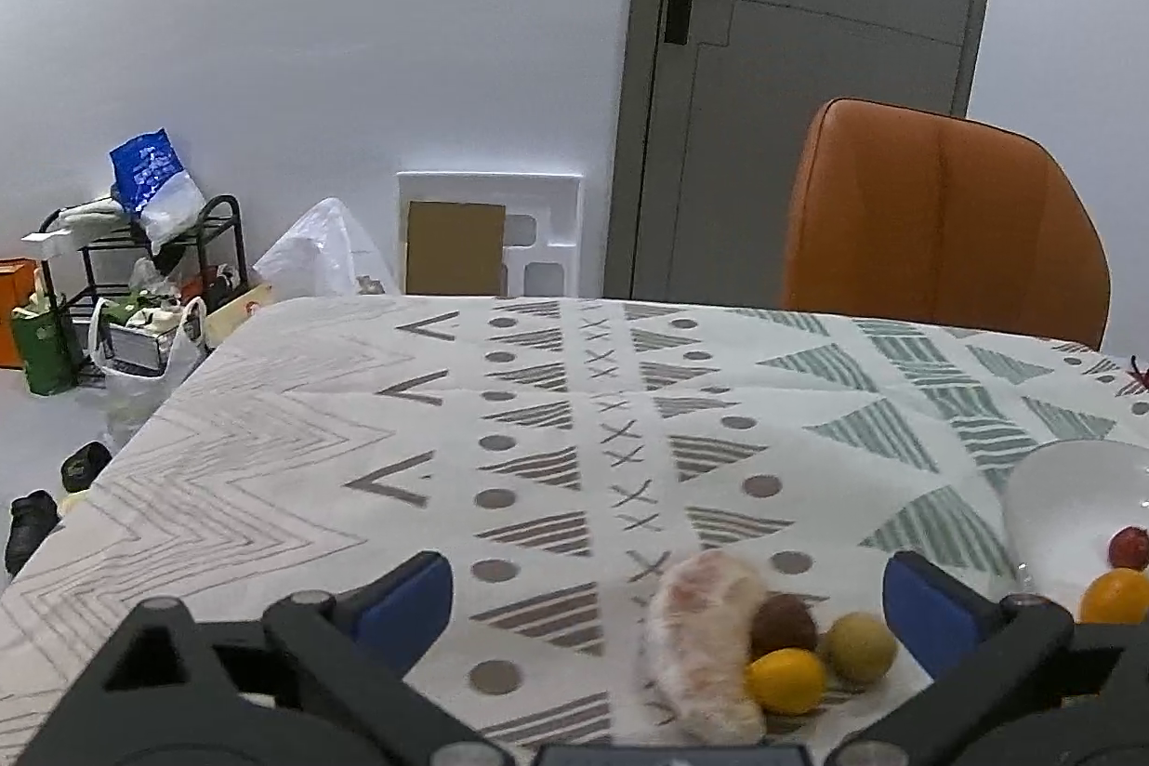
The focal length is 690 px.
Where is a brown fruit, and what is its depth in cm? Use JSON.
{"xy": [784, 621], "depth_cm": 24.3}
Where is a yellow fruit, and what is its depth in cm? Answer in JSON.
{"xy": [786, 681], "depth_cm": 22.1}
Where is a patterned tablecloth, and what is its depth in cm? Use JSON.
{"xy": [540, 444], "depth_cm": 34.5}
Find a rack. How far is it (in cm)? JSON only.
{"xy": [139, 258], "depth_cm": 142.7}
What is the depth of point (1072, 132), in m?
1.203
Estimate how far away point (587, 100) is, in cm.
154.2
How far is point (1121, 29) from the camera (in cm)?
99.8
